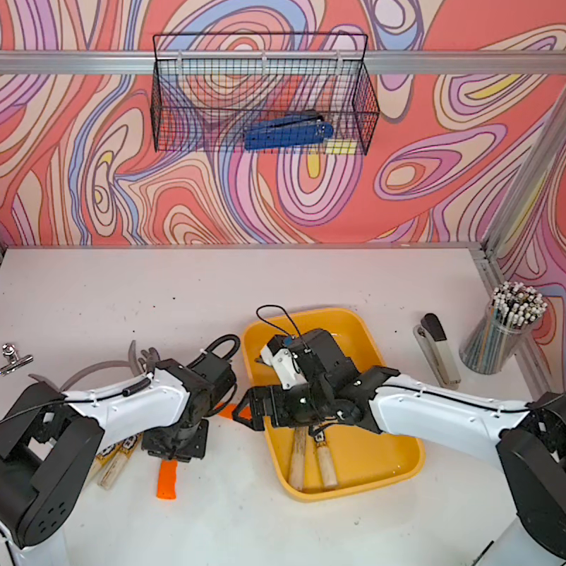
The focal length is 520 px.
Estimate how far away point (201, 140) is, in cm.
105.9
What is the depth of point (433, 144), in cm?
107.3
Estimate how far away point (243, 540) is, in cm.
83.1
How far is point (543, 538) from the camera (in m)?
0.49
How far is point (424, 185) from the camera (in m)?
1.15
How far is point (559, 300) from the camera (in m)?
1.02
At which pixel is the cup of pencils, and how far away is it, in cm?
(514, 308), 88.3 cm
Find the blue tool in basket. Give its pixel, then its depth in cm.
(313, 127), 88.1 cm
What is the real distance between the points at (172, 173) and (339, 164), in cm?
35.9
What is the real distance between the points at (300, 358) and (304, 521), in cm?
29.9
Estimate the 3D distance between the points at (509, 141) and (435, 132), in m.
0.16
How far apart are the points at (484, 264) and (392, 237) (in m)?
0.22
